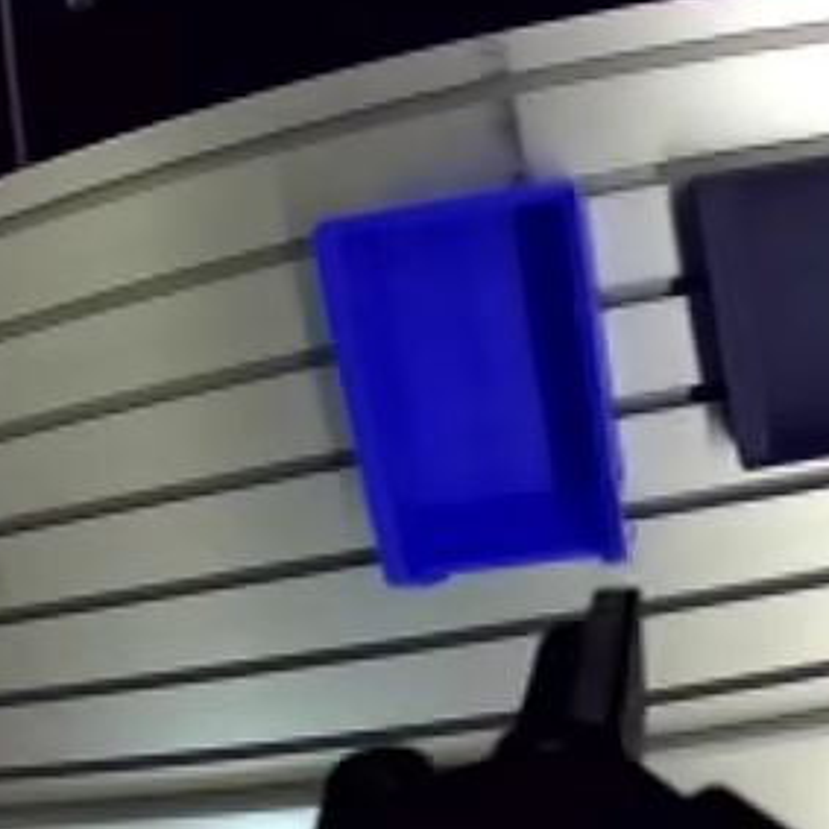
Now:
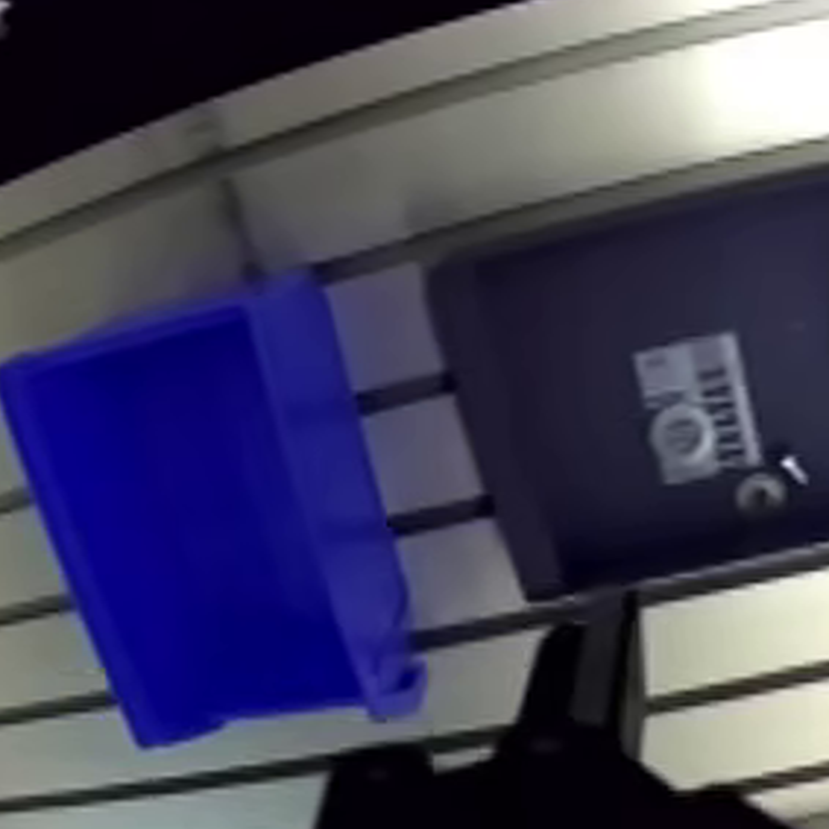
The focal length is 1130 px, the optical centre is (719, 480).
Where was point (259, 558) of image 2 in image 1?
[490, 430]
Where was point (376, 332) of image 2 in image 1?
[623, 240]
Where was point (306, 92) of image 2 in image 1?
[586, 35]
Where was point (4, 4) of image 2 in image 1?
out of view
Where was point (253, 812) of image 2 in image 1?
[449, 677]
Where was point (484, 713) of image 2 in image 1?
[684, 579]
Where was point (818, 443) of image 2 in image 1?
out of view
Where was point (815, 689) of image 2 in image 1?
out of view
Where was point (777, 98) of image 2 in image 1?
out of view
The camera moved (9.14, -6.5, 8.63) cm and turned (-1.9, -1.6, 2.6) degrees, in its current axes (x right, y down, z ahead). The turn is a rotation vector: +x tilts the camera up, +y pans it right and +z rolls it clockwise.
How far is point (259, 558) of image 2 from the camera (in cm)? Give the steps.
Same point in image 1: (490, 430)
Lens distortion: too large to triangulate
Depth by eye ≈ 41.8 cm
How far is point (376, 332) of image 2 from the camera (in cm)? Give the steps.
Same point in image 1: (623, 240)
Lens distortion: too large to triangulate
Depth by eye ≈ 38.9 cm
